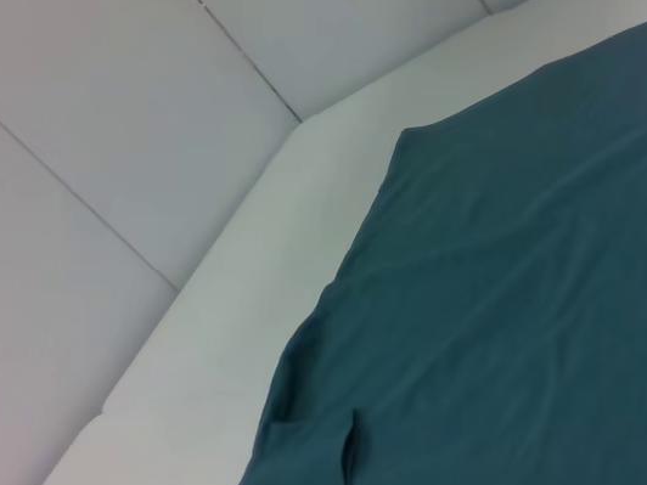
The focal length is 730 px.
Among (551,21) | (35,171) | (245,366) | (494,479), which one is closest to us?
(494,479)

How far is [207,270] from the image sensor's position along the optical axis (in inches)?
40.36

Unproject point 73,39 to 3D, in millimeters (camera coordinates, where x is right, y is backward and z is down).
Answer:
(-342, -1016, -278)

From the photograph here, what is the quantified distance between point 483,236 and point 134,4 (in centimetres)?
73.1

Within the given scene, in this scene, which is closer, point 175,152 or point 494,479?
point 494,479

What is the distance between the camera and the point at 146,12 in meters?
1.102

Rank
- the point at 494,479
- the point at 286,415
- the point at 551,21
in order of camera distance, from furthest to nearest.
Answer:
the point at 551,21, the point at 286,415, the point at 494,479

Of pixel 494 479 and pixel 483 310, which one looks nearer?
pixel 494 479

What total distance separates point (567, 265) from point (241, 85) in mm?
818

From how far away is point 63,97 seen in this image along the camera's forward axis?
0.991 metres

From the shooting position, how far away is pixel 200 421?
69.5cm

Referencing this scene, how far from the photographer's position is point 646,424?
14.18 inches

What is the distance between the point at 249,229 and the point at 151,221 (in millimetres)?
143

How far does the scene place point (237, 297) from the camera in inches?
34.13

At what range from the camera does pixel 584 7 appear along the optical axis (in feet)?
2.607

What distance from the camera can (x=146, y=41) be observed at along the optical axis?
1.094 meters

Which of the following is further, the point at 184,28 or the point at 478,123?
the point at 184,28

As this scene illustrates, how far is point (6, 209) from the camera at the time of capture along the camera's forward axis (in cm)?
91.3

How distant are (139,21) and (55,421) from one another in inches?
22.82

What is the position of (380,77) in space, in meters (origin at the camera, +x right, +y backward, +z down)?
(0.086, -1.135, -0.253)

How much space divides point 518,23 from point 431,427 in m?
0.598

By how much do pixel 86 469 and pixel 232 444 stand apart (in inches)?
10.52

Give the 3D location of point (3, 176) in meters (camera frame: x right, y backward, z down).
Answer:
(-0.398, -0.918, -0.081)
